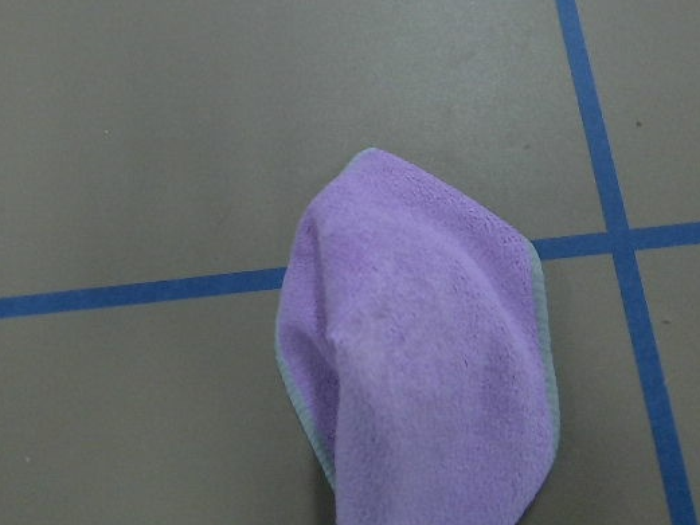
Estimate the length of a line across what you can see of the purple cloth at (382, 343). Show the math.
Real size: about 12.0 cm
Edge pixels: (277, 343), (548, 343)
Size in the image = 548 - 277 = 271 px
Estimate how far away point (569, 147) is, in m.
0.303
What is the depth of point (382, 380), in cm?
19.7
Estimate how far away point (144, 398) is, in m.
0.288
